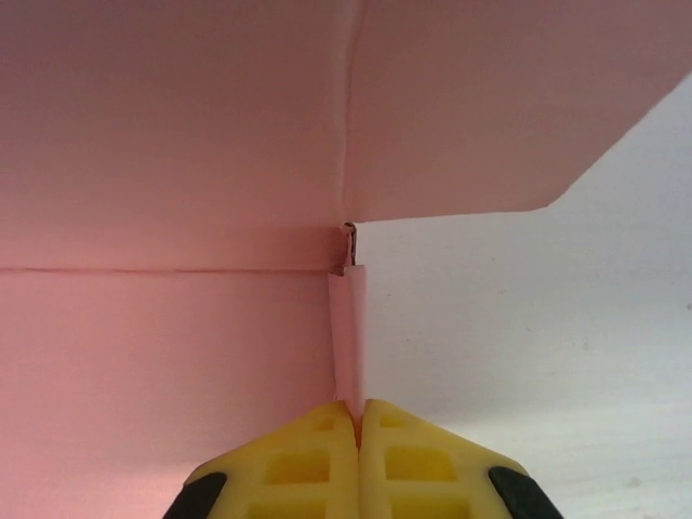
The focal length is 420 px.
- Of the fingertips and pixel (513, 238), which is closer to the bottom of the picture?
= The fingertips
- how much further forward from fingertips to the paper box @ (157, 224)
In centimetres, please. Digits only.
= 4.4
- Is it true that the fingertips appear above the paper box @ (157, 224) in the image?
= No
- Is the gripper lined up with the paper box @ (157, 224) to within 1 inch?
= No
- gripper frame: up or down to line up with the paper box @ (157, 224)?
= up
